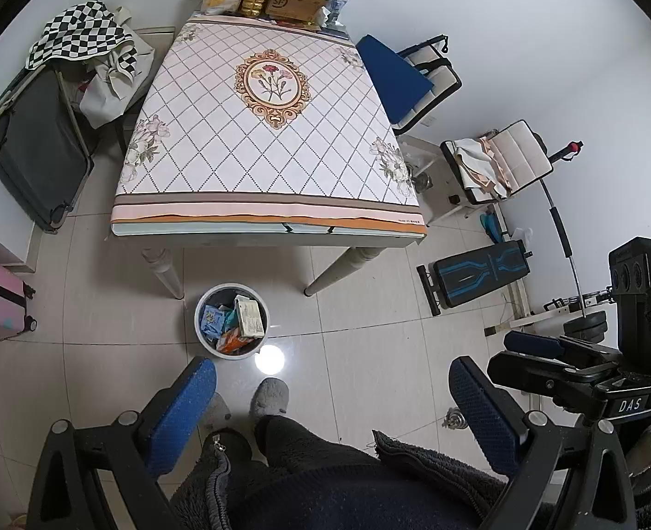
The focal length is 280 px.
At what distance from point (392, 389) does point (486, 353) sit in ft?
2.75

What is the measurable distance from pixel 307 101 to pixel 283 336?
0.88 m

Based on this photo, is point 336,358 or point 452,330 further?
point 452,330

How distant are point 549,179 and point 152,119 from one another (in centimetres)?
233.3

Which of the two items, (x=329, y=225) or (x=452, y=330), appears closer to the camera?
(x=329, y=225)

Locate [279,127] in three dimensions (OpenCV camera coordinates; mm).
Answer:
(-104, -312, 586)

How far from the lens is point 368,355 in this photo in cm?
126.7

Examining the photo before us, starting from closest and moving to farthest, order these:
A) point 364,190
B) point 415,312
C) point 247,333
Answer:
point 364,190
point 247,333
point 415,312

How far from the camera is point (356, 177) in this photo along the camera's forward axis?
0.62 meters

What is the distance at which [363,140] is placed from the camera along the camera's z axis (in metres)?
0.68

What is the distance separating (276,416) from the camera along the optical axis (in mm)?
858

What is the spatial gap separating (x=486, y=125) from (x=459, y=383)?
2295 millimetres

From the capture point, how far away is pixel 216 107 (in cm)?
54.1

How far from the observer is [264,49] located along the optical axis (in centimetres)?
68.4

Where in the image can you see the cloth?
[80, 31]

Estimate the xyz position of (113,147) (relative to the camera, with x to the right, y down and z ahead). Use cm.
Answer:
(-109.0, -61.3, 106.2)

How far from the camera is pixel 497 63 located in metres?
1.14

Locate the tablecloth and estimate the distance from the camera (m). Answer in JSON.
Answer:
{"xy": [264, 146], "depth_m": 0.551}

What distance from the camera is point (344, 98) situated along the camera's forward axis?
718 mm
